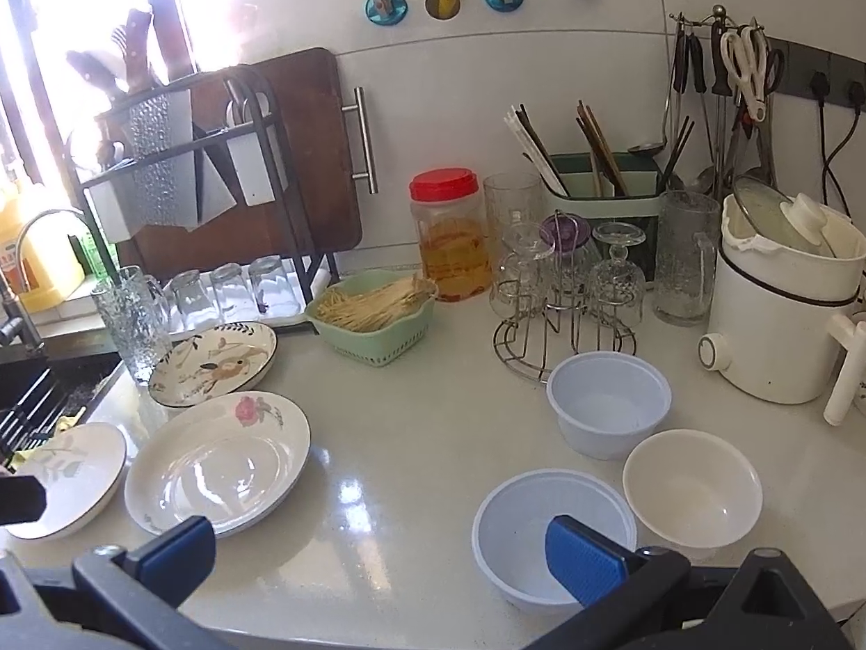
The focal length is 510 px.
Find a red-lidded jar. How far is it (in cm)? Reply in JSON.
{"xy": [448, 203], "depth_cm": 61.5}
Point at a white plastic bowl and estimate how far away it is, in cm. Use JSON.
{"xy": [691, 486], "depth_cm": 36.3}
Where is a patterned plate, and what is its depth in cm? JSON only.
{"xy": [220, 360], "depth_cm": 66.4}
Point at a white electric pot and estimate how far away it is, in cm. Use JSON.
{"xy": [780, 326], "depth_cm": 36.9}
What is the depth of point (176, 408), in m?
0.602
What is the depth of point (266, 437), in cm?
51.9
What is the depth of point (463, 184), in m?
0.605
